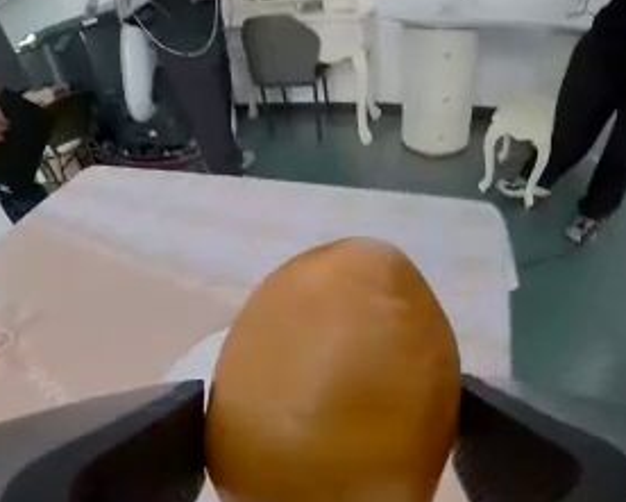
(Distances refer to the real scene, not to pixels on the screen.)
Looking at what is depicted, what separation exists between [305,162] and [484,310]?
1812 mm

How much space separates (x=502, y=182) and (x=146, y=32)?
5.739ft

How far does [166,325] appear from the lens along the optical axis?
0.297m

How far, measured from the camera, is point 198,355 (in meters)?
0.259

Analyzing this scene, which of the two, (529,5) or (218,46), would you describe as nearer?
(218,46)

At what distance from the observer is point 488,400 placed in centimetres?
6.9

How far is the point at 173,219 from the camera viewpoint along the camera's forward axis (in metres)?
0.419

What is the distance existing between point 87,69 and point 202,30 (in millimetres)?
1303

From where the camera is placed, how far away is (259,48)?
172.1cm

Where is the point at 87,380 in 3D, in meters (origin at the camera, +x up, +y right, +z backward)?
(-0.114, -0.194, -0.262)

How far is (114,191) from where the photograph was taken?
496 mm

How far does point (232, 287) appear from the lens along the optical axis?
320mm

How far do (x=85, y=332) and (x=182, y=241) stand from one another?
0.141 metres

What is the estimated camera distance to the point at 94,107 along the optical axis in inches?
75.24

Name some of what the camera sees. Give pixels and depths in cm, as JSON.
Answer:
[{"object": "food", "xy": [336, 405], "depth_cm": 6.2}]

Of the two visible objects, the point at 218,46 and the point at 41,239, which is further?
the point at 218,46

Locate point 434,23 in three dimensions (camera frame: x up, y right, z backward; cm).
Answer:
(104.5, 55.6, -131.9)

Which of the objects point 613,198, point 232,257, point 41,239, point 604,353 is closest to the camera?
point 232,257
